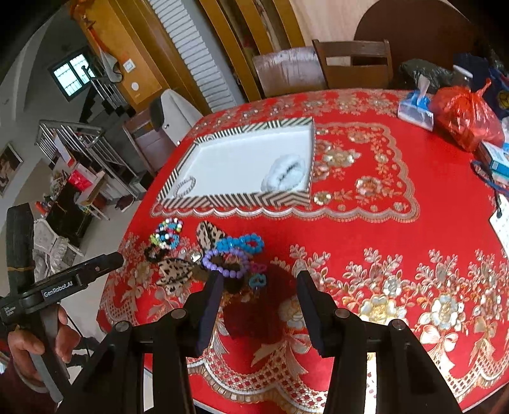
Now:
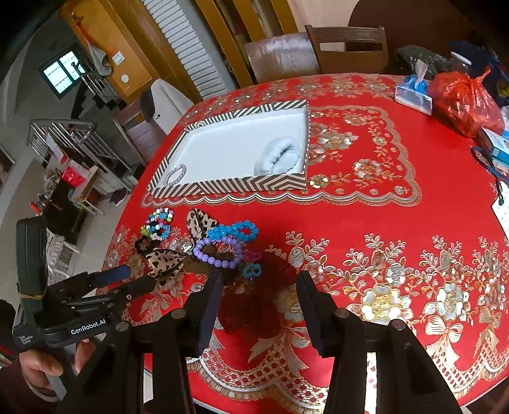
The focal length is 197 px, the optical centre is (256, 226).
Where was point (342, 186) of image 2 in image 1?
[344, 203]
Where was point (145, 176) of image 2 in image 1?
[155, 186]
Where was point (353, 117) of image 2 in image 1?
[357, 134]
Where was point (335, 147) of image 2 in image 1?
[338, 165]
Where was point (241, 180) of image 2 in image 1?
[249, 195]
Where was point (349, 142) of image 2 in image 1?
[352, 160]
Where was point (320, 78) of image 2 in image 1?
[326, 94]
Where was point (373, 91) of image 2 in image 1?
[377, 108]
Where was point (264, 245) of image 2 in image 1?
[269, 257]
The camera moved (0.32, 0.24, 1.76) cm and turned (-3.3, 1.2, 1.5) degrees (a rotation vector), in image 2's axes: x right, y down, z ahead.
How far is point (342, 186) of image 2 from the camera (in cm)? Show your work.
In image 1: (344, 203)
Lens distortion: too large to triangulate
Depth: about 26.4 cm
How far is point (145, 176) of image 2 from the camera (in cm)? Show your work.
In image 1: (155, 186)
Lens distortion: too large to triangulate
Depth: about 48.7 cm
